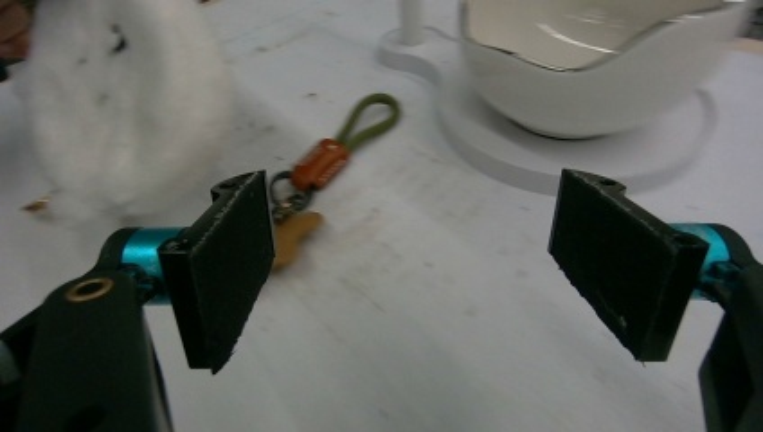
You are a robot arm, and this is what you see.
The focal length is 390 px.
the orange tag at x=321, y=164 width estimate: 2.1 cm.
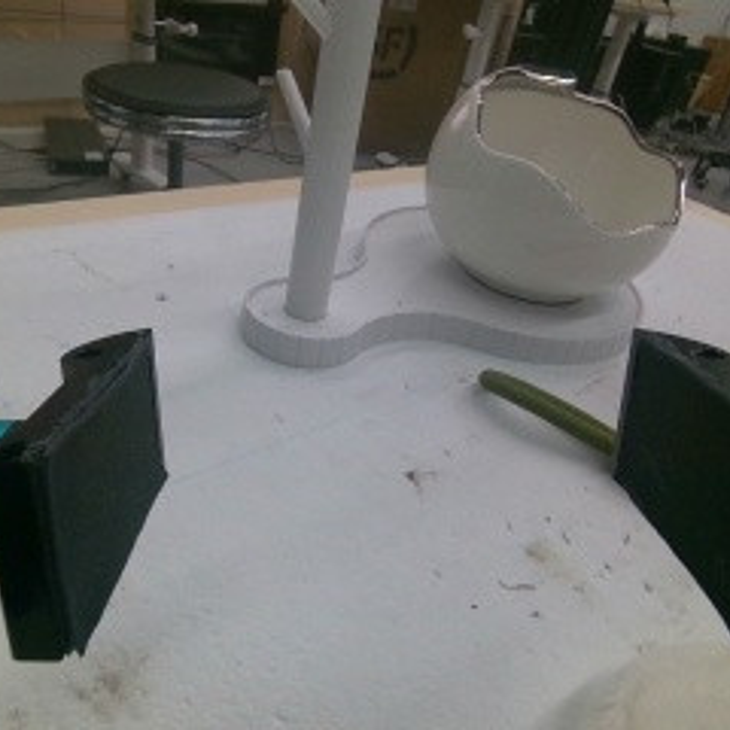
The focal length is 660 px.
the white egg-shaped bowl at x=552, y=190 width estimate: 12.6 cm.
